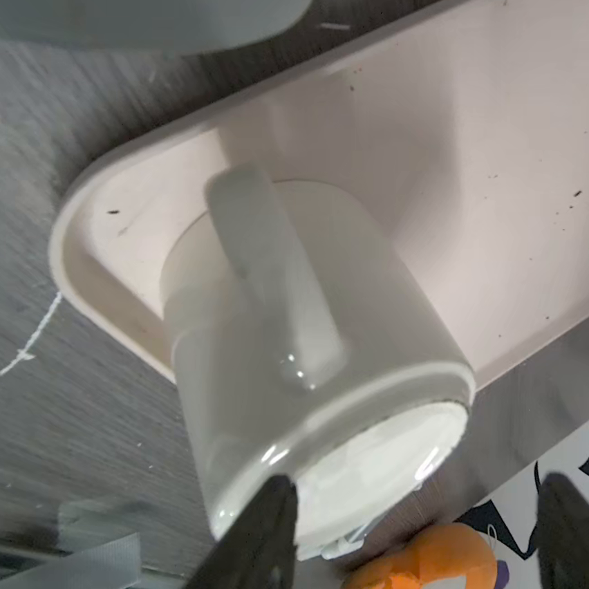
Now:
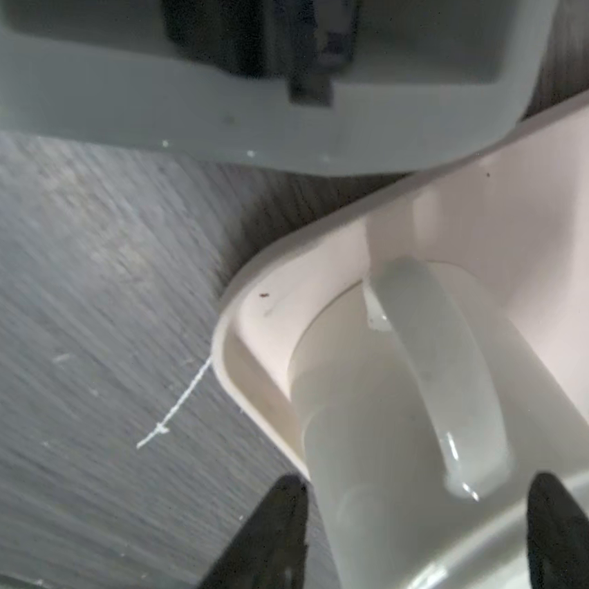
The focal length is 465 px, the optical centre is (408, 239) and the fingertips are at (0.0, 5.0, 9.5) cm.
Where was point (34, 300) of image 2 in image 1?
out of view
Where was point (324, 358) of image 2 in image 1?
[191, 279]
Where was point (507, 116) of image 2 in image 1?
[296, 0]
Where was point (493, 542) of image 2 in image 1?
[330, 424]
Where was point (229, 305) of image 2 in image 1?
[60, 219]
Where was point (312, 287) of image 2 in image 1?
[169, 205]
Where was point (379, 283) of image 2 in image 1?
[209, 192]
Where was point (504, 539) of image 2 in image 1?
[342, 421]
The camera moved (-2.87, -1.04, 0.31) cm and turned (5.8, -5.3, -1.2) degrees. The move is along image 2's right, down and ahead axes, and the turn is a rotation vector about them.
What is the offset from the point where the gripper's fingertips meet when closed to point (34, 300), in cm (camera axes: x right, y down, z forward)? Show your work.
In image 1: out of view, so can't triangulate
Depth ≈ 11.0 cm
Right of the camera = (x - centre x) × depth / focal length = (34 - 408) × 11.0 / 465 = -8.8 cm
Down from the camera = (y - centre y) × depth / focal length = (300 - 239) × 11.0 / 465 = 1.4 cm
From the fingertips = (right, down, depth) - fingertips = (-8.8, 1.4, 11.0) - (0.0, 5.0, 9.5) = (-8.8, -3.6, 1.5) cm
Would the fingertips close on that exact spot? no
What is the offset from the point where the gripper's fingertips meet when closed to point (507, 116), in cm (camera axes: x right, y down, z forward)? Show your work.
In image 1: (296, 0)
Lens distortion: small
Without the rotation = (296, 0) rotated by (-5.8, 5.3, 1.2) degrees = (349, 58)
Shift in x = 349 - 507 = -158 px
Pixels from centre = 349 - 408 = -59 px
Depth = (focal length × move right - pixels from centre × move ahead) / shift = (465 × (-2.87) - (-59) × 0.31) / (-158) = (-1334.55 - (-18.29)) / (-158) = -1316.26 / (-158) = 8.3 cm
Right of the camera = (x - centre x) × depth / focal length = (507 - 408) × 8.3 / 465 = 1.8 cm
Down from the camera = (y - centre y) × depth / focal length = (116 - 239) × 8.3 / 465 = -2.2 cm
From the fingertips = (right, down, depth) - fingertips = (1.8, -2.2, 8.3) - (0.0, 5.0, 9.5) = (1.8, -7.2, -1.2) cm
Would the fingertips close on that exact spot? no
